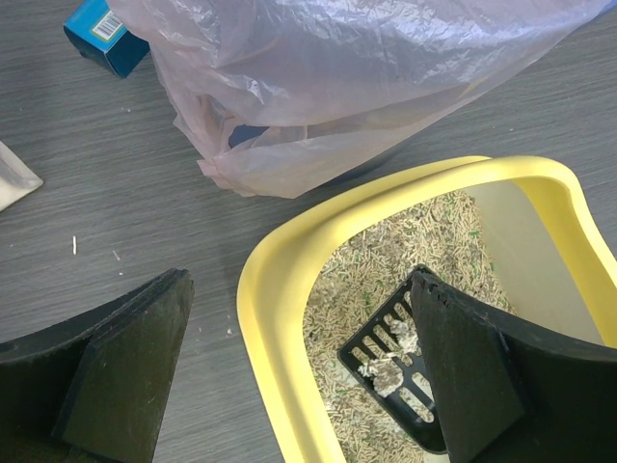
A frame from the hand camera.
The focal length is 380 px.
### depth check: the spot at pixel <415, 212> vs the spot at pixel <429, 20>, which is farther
spot at pixel <415, 212>

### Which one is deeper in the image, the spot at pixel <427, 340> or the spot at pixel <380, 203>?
spot at pixel <380, 203>

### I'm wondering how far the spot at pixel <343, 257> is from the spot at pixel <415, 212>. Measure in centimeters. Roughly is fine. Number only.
8

